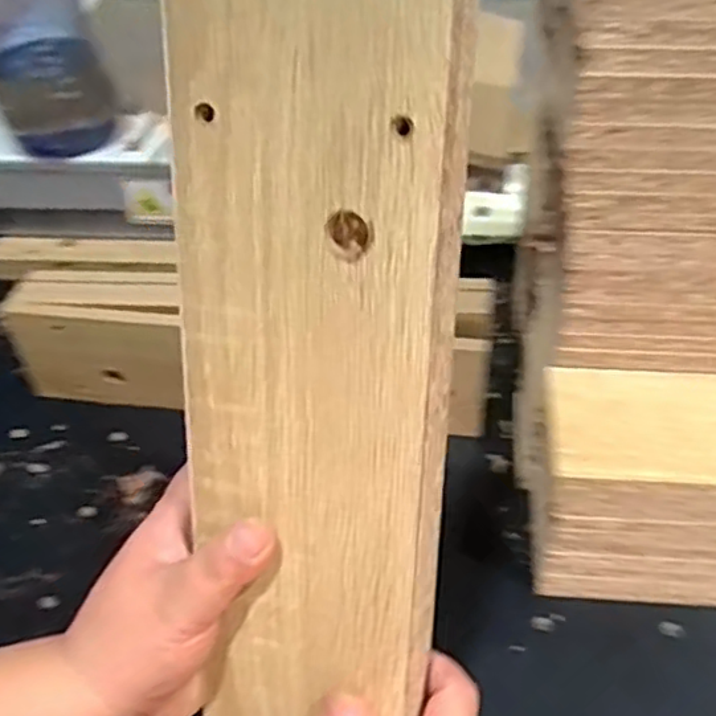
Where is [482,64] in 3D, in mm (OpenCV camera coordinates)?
(128, -298, 802)

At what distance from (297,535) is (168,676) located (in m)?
0.08

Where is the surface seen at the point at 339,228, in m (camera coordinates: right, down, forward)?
(-0.006, -0.042, 0.257)

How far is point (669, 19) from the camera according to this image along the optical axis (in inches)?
14.39

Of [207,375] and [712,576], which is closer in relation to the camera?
[207,375]

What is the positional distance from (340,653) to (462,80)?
21.7cm

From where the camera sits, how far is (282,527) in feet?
0.96

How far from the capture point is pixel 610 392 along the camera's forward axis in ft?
1.56

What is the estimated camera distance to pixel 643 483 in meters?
0.43

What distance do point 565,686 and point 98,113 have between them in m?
0.71

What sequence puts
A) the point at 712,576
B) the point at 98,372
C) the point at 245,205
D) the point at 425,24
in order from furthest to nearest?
the point at 98,372
the point at 712,576
the point at 245,205
the point at 425,24

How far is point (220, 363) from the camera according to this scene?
0.922 ft

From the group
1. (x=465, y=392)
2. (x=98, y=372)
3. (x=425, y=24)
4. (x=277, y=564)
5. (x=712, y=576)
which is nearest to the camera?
(x=425, y=24)

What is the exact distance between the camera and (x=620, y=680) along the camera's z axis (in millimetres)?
458

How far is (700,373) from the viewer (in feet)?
1.58

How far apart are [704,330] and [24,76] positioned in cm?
67.5

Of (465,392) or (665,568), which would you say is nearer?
(665,568)

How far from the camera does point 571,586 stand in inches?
19.42

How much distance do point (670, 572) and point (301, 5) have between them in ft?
1.31

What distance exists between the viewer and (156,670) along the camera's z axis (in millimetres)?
296

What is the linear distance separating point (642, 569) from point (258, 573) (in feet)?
0.93

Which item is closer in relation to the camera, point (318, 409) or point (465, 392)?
point (318, 409)

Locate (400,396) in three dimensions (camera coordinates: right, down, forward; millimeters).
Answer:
(14, 13, 261)
